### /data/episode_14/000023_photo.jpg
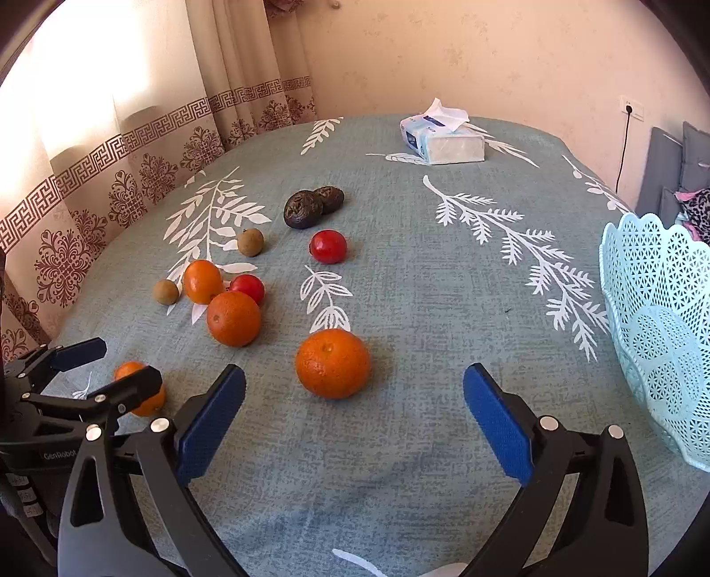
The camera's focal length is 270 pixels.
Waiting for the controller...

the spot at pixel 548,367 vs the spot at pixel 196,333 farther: The spot at pixel 196,333
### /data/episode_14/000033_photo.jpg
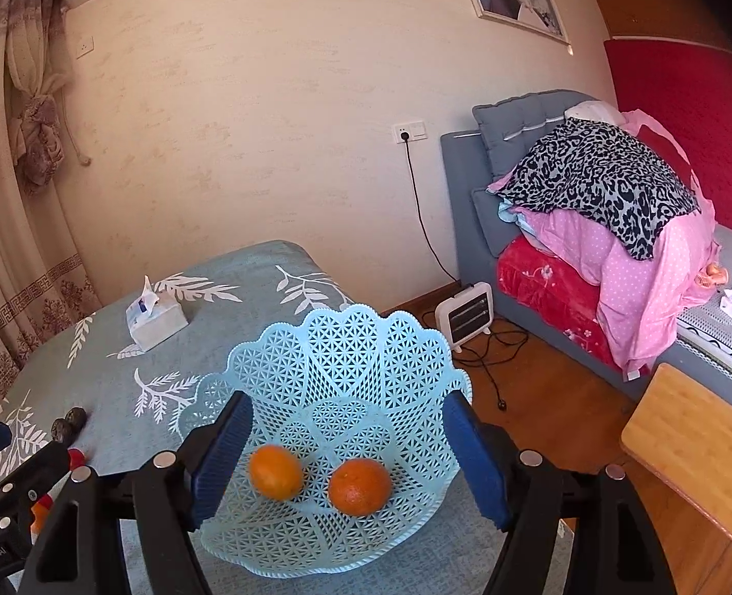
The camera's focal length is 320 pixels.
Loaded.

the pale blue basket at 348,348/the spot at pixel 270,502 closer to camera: The spot at pixel 270,502
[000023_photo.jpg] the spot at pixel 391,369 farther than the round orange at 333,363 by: 2.3 cm
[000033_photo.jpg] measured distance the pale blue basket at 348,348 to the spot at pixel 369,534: 16.1 cm
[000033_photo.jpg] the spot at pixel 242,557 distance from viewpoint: 11.7 cm
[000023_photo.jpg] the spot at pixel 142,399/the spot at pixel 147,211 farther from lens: The spot at pixel 147,211
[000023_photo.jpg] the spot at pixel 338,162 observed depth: 38.2 cm
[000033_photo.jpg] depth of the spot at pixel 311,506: 18.1 cm
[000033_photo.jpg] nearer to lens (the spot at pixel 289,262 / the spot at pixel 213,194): The spot at pixel 289,262
